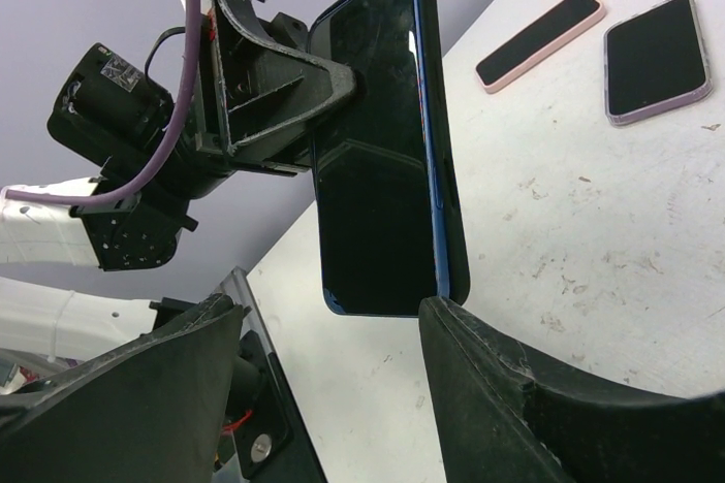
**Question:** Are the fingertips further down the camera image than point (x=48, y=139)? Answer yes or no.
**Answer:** Yes.

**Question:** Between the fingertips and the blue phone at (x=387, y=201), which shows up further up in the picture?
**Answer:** The blue phone at (x=387, y=201).

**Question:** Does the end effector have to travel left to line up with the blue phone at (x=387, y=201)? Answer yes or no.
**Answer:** No.

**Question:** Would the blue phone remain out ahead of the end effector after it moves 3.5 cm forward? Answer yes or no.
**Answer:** Yes.

